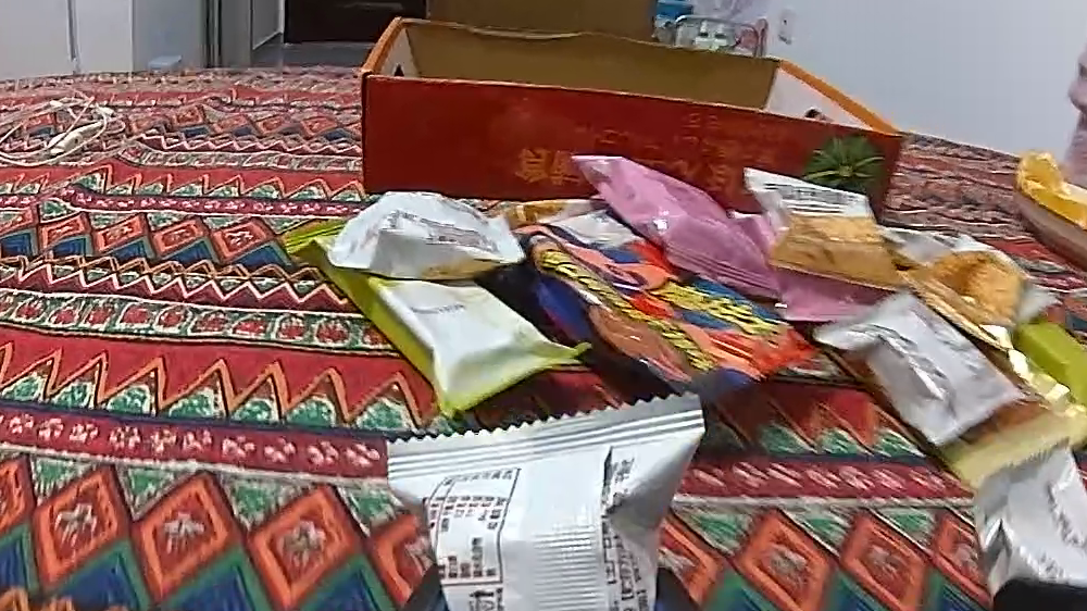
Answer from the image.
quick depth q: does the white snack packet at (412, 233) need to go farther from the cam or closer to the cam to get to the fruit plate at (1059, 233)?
farther
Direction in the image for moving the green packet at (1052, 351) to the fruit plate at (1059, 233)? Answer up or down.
up
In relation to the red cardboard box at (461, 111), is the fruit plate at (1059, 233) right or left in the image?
right
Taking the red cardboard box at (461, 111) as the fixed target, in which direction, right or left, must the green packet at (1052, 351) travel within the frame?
left
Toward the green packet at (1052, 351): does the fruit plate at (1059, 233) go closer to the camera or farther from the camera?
closer
